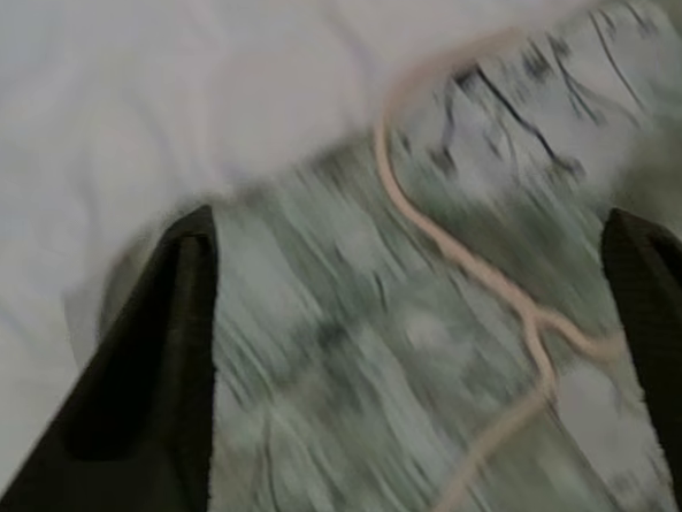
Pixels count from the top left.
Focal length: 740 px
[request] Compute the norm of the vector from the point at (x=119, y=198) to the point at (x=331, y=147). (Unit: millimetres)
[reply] approximately 100 mm
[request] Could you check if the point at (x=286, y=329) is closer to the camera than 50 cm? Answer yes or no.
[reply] yes
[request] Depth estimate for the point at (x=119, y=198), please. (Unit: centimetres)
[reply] approximately 31.3 cm
